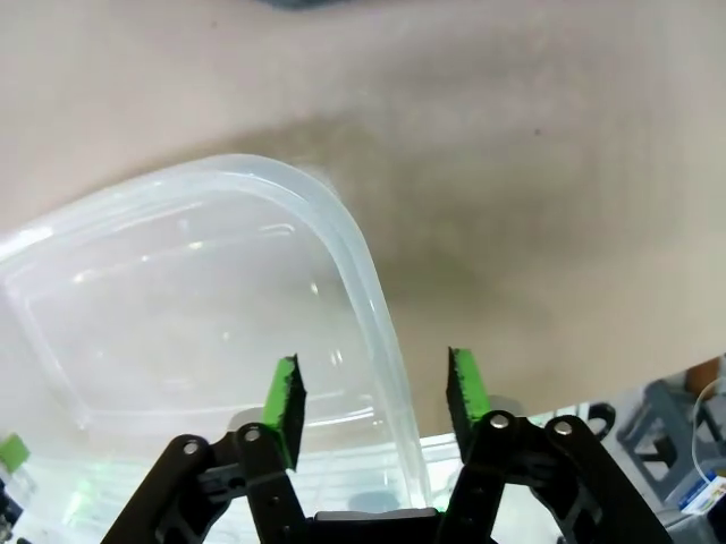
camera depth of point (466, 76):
166 millimeters
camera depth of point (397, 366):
232 millimeters
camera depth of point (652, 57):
150 millimeters
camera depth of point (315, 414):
254 millimeters
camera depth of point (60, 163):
192 millimeters
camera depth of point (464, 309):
216 millimeters
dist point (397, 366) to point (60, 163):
236 millimeters
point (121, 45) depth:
164 millimeters
